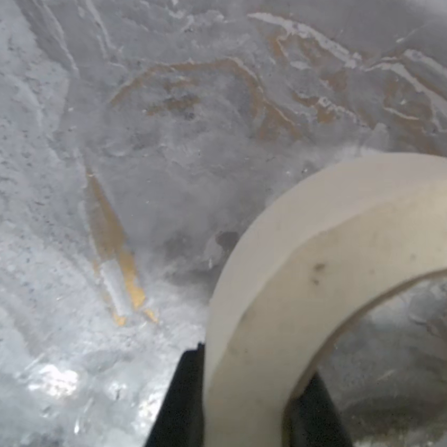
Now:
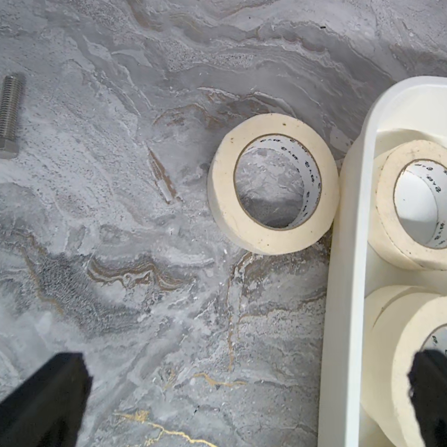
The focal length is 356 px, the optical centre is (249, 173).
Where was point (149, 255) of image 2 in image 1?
[57, 438]
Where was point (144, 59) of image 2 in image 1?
out of view
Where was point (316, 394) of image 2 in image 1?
out of view
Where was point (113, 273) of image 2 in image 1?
out of view
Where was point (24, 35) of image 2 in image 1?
out of view
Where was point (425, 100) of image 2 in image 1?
out of view
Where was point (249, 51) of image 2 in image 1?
out of view
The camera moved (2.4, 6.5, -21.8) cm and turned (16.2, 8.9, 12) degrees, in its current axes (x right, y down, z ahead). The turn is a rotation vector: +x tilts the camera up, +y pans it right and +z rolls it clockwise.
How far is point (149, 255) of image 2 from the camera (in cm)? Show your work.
Match in image 1: (57, 438)
Lens distortion: small, but non-square pixels can throw off triangulation
Depth by eye ~ 30.1 cm
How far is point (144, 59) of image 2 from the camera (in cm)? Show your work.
Match in image 1: out of view, so can't triangulate
Depth by eye ~ 34.0 cm
